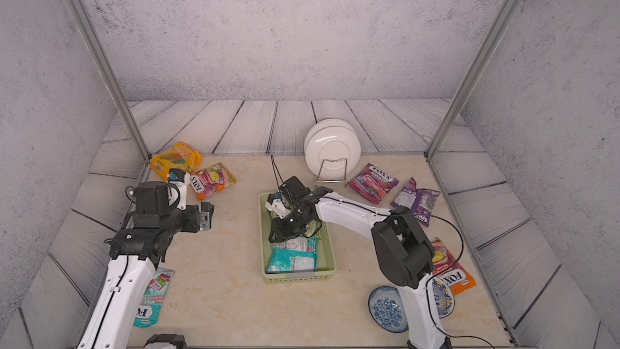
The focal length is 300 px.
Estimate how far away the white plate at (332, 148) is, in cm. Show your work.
Opposite edges: (304, 148), (360, 148)
Physical size ≈ 19.9 cm
Apparent size = 360 - 304 = 56 px
Depth = focal length · physical size / apparent size = 300 · 19.9 / 56 = 106.6 cm
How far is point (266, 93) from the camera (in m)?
1.054
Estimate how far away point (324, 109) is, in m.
1.103
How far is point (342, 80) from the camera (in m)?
1.016
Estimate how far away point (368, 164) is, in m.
1.187
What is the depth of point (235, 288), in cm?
88.3
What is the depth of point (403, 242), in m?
0.591
